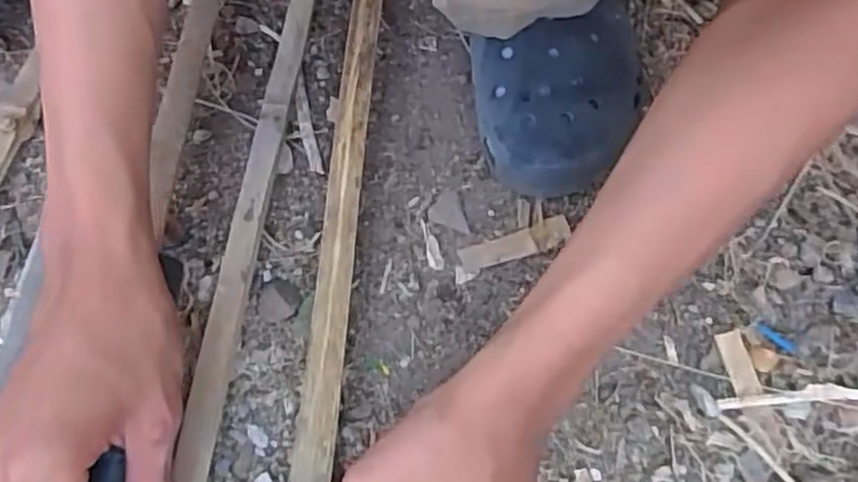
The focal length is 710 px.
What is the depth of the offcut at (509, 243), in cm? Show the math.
Opposite edges: (461, 267), (570, 227)
Physical size ≈ 7.2 cm
Size in the image = sqrt((570 - 461)^2 + (267 - 227)^2) = 116 px
Distance = focal length * physical size / size in the image = 710 * 7.2 / 116 = 44.1 cm
